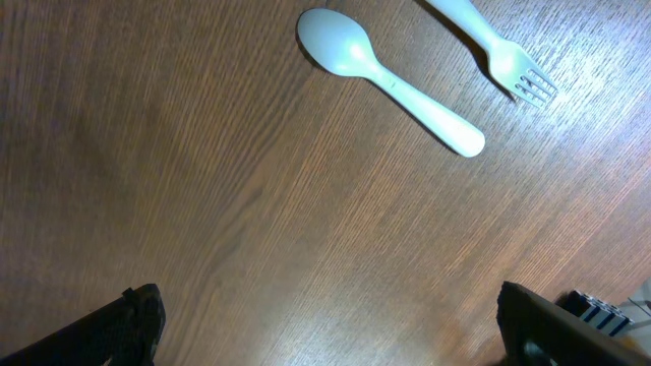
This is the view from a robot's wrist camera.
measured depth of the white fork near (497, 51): 22 cm
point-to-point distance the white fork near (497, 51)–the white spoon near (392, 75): 7 cm
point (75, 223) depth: 26 cm
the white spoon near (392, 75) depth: 22 cm
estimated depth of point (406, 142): 25 cm
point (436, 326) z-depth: 33 cm
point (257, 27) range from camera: 21 cm
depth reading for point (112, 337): 7 cm
